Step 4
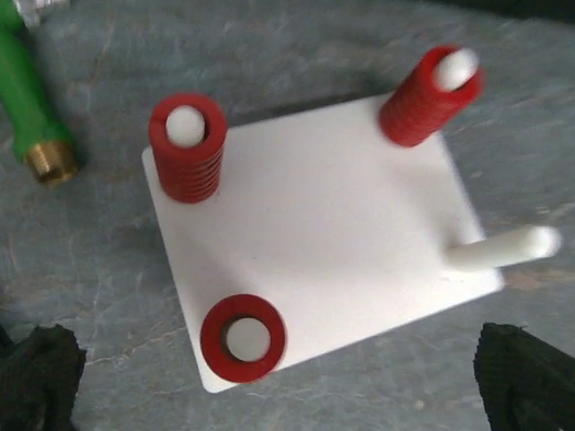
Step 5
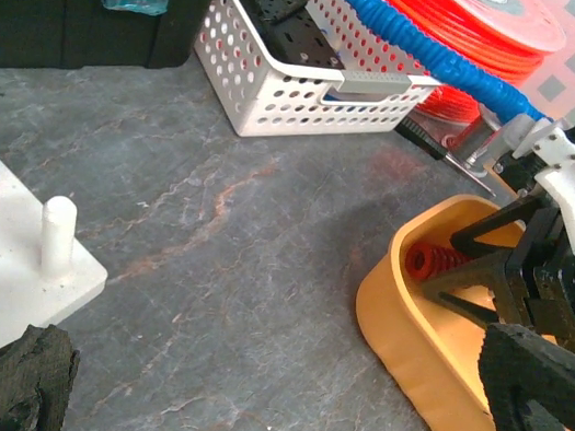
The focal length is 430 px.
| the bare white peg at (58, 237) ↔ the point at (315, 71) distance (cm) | 22.1 |
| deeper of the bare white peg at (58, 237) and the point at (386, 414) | point at (386, 414) |
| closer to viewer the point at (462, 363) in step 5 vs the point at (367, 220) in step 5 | point at (462, 363) in step 5 |
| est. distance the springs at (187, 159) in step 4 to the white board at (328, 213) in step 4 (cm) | 8.4 |
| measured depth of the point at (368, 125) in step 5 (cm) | 43.9 |
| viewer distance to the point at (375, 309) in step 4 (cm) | 21.1 |
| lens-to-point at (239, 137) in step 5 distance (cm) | 37.2 |
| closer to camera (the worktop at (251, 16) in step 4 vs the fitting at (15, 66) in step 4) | fitting |
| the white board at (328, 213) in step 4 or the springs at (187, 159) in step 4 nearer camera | springs |
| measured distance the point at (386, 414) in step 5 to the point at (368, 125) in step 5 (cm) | 27.7 |
